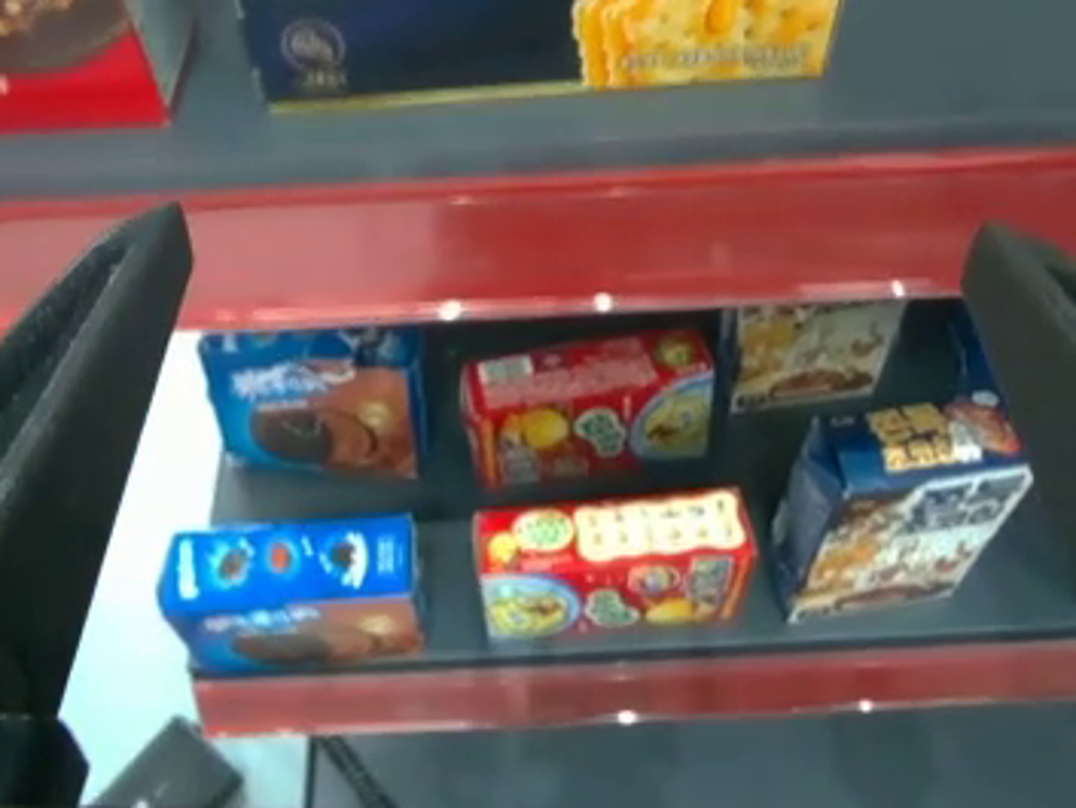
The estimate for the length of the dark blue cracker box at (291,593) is 0.126 m.
